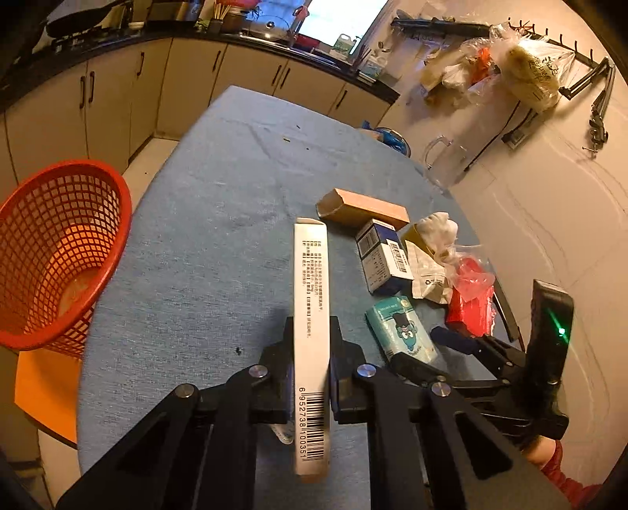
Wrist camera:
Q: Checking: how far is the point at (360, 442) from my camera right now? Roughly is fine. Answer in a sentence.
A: In camera coordinates, the point at (360, 442) has a depth of 136 millimeters.
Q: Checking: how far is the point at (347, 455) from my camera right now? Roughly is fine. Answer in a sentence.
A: In camera coordinates, the point at (347, 455) has a depth of 127 millimeters.
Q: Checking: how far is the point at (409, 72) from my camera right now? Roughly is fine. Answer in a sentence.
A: In camera coordinates, the point at (409, 72) has a depth of 1069 millimeters.
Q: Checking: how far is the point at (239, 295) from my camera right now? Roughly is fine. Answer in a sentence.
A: In camera coordinates, the point at (239, 295) has a depth of 170 millimeters.
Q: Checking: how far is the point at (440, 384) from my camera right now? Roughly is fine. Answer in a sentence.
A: In camera coordinates, the point at (440, 384) has a depth of 65 millimeters.
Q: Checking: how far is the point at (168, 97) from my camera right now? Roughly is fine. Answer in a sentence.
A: In camera coordinates, the point at (168, 97) has a depth of 1029 millimeters.
